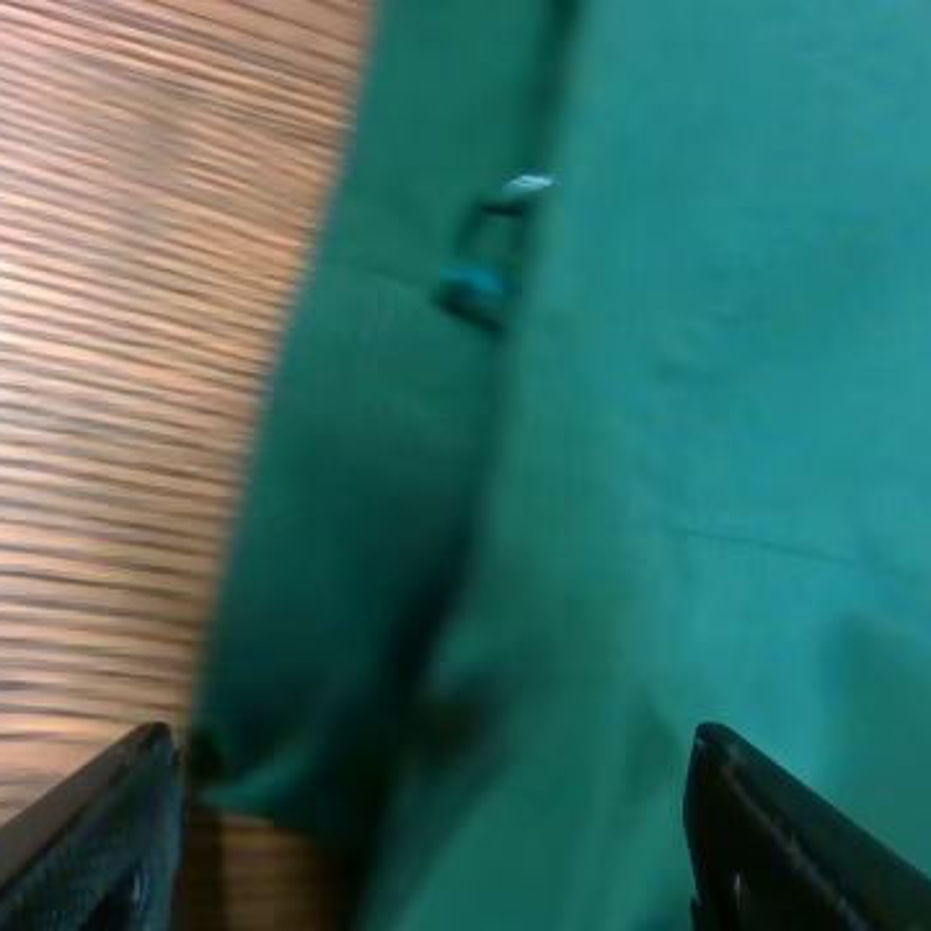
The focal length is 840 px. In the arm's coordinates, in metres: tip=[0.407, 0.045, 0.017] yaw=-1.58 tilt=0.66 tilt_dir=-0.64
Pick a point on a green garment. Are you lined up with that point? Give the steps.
Green garment: at (821, 495)
Spot straight below the gripper: (347, 708)
Gap right in the picture ≈ 0.093 m
Gap up in the picture ≈ 0.034 m
Picture right, in the arm's axes = (cos(yaw), sin(yaw)) = (cos(-1.58), sin(-1.58)) = (-0.009, -1.000)
Picture up, in the arm's axes = (-sin(yaw), cos(yaw)) = (1.000, -0.009)
Move = gap right × picture right + gap up × picture up = 0.093 × (-0.009, -1.000) + 0.034 × (1.000, -0.009) = (0.033, -0.093) m
Goal = tip + move = (0.407, 0.045) + (0.033, -0.093) = (0.440, -0.048) m
Length of the move = √(0.033² + (-0.093)²) = 0.099 m
Lined up (within 0.02 m)? 0.099 ≥ 0.02, so no
